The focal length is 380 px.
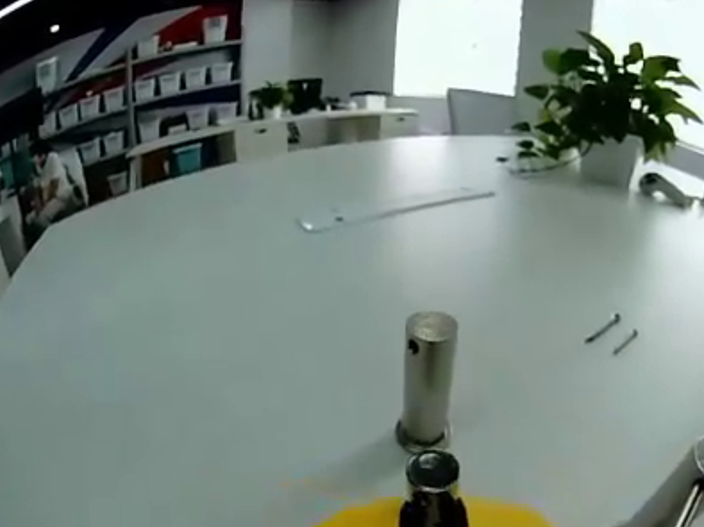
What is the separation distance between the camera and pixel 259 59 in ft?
15.49

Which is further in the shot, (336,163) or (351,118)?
(351,118)

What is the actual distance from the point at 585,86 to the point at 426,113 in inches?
131.45

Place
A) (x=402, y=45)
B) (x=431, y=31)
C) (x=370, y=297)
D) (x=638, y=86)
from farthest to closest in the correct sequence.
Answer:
1. (x=402, y=45)
2. (x=431, y=31)
3. (x=638, y=86)
4. (x=370, y=297)

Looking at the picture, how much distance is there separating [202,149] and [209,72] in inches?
42.13

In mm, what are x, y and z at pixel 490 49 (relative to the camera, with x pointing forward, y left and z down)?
(2849, -1104, -1990)

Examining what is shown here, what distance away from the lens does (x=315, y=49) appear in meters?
5.08

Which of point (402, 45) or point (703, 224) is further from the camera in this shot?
point (402, 45)

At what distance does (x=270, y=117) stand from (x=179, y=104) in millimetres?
2252

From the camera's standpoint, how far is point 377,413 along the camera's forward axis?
0.18 metres

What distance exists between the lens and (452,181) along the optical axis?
60.2 cm

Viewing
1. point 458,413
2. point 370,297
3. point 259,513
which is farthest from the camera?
point 370,297

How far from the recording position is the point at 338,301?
0.27 metres

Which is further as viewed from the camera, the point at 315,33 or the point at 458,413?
the point at 315,33

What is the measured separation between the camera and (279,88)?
9.831 feet

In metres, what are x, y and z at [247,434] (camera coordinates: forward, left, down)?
(0.168, 0.055, 0.081)

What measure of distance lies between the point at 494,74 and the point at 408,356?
347.2cm

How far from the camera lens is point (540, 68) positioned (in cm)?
234.8

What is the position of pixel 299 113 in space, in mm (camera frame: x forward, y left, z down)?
(3430, 548, -1449)

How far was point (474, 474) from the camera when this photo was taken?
0.14 metres

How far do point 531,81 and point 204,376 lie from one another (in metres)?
3.04

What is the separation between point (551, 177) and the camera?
2.240 ft

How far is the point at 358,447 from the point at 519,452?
75mm
